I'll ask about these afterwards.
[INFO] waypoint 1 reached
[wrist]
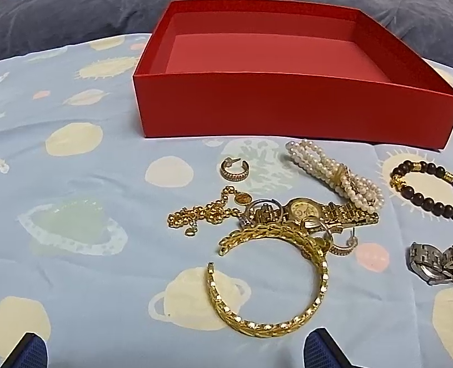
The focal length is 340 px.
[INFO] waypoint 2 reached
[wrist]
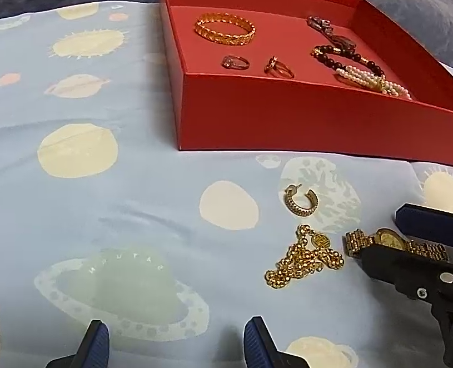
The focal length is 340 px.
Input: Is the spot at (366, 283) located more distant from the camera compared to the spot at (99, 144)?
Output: No.
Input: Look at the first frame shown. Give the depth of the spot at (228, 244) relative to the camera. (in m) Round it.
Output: Depth: 0.17 m.
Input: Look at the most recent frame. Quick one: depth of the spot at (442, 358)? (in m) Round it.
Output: Close to 0.14 m.
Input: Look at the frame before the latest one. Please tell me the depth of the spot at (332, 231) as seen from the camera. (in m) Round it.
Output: Depth: 0.18 m.
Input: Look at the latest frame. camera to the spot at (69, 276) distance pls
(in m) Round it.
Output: Its depth is about 0.13 m.
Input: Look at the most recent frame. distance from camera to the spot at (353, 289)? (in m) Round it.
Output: Around 0.15 m.
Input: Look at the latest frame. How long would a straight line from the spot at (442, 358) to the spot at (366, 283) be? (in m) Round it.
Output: approx 0.06 m
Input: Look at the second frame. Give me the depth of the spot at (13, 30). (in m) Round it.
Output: Its depth is about 0.27 m.
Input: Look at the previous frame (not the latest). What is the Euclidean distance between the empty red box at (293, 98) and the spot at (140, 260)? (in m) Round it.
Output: Approximately 0.14 m.
